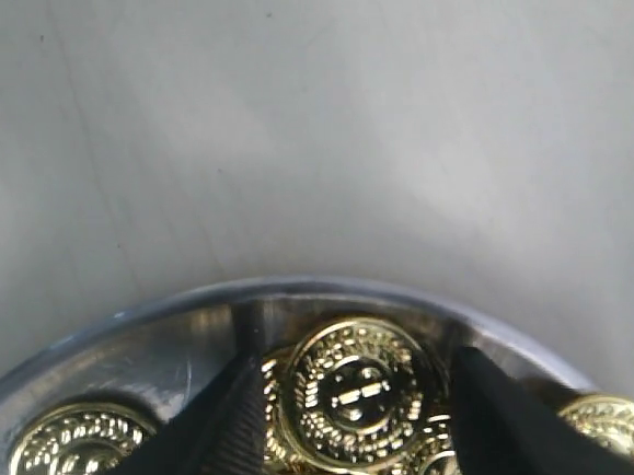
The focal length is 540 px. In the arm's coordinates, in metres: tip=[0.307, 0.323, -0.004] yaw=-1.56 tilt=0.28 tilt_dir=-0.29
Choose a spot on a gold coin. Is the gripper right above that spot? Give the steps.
Gold coin: pixel (621, 426)
Spot straight below the gripper: (355, 392)
Error right in the picture ≈ 0.056 m
Error up in the picture ≈ -0.004 m
Picture right, in the arm's axes = (cos(yaw), sin(yaw)) = (cos(-1.56), sin(-1.56)) = (0.011, -1.000)
Picture up, in the arm's axes = (-sin(yaw), cos(yaw)) = (1.000, 0.011)
Move = error right · picture right + error up · picture up = 0.056 · (0.011, -1.000) + (-0.004) · (1.000, 0.011) = (-0.003, -0.056) m
Target = tip + move = (0.307, 0.323) + (-0.003, -0.056) = (0.304, 0.267) m
Distance to move = √((-0.003)² + (-0.056)²) = 0.056 m
Lined up (within 0.02 m)? 0.056 ≥ 0.02, so no
